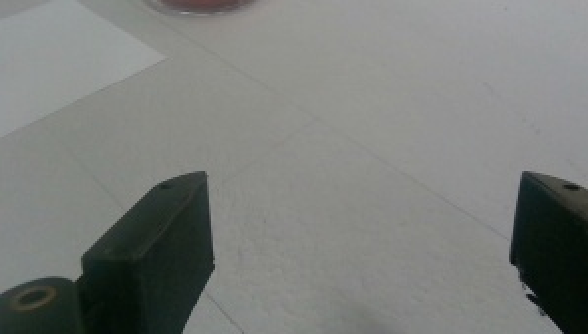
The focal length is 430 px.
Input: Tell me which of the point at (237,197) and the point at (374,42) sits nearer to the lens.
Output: point at (237,197)
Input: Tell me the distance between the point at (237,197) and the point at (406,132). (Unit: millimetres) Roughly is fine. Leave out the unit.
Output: 85
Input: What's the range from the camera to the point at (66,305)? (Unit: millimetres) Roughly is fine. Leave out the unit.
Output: 64
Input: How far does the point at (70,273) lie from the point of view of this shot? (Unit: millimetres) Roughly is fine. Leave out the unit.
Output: 151
